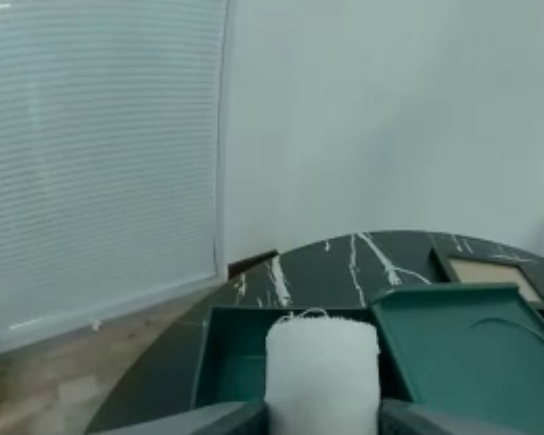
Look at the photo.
Range to point (256, 254) in centimetres? No need to be exact. Tell me briefly.

139 centimeters or so.

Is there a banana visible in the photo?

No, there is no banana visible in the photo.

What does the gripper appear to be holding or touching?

A white, fabric-like object

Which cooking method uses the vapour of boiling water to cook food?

Steaming

hey which is further back, point (258, 224) or point (151, 369)
Tell me briefly.

The more distant is point (258, 224).

From the camera, how far is the spot at (505, 354) in centimetres? No need to be exact. Tell me briefly.

17 centimeters.

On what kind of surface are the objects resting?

A dark, marble-patterned round table

Quick one: depth of point (210, 325) in centimetres? No need to be exact. Tell me briefly.

Point (210, 325) sits about 19 centimeters away.

